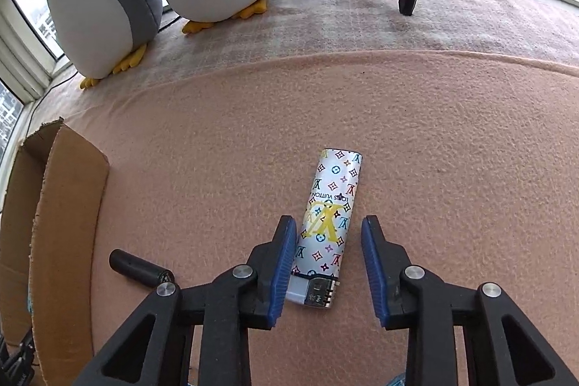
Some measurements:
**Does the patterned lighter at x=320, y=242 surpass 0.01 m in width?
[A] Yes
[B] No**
A

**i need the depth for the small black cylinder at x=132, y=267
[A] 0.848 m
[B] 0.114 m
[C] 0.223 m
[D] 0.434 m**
B

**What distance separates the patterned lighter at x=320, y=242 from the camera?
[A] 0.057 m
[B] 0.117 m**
B

